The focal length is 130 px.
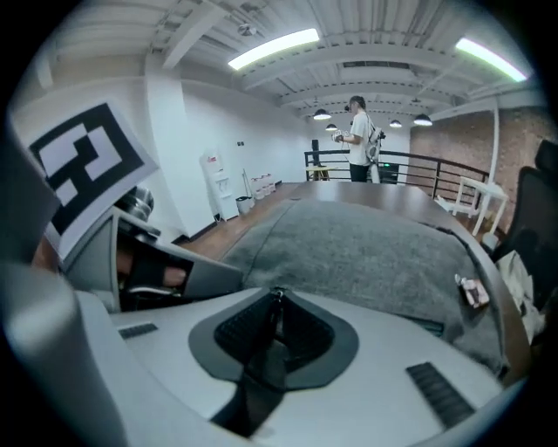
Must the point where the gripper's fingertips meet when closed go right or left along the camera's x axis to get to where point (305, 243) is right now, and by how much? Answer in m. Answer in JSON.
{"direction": "right", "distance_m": 0.035}

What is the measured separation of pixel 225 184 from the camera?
210.2 centimetres

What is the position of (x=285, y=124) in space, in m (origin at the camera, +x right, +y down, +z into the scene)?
(0.169, -3.057, 3.387)

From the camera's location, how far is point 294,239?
0.151 metres

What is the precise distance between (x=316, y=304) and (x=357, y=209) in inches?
6.13

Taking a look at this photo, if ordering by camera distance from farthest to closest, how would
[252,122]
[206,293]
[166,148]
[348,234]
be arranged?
1. [252,122]
2. [166,148]
3. [348,234]
4. [206,293]

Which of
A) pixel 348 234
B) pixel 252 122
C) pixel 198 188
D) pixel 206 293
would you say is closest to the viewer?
pixel 206 293

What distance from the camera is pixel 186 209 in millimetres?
1668

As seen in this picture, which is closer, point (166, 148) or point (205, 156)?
point (166, 148)

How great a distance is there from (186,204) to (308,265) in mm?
2104

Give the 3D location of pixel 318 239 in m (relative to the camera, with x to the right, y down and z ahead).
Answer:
(0.043, 0.016, 0.140)

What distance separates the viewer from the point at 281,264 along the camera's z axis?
0.426 ft

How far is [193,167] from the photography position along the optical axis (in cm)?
166.2

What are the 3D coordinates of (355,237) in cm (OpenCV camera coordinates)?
(8.1, 1.3, 12.9)

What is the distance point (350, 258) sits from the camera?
0.362ft

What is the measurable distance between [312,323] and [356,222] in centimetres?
12.8

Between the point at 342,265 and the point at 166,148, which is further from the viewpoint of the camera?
the point at 166,148

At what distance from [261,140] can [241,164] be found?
921 mm

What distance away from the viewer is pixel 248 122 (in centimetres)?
246.8

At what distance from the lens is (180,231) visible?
1.787 m

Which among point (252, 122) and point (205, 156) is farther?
point (252, 122)

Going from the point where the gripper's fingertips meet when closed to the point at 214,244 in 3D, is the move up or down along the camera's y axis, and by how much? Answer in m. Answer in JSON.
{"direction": "down", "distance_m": 0.226}

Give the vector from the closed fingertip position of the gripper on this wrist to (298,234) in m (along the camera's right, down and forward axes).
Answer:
(0.030, -0.042, 0.050)

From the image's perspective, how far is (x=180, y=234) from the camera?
1.801 metres

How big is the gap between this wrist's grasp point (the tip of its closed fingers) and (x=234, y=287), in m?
0.043

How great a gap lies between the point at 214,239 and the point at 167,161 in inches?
50.79

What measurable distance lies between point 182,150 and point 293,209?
7.102 ft
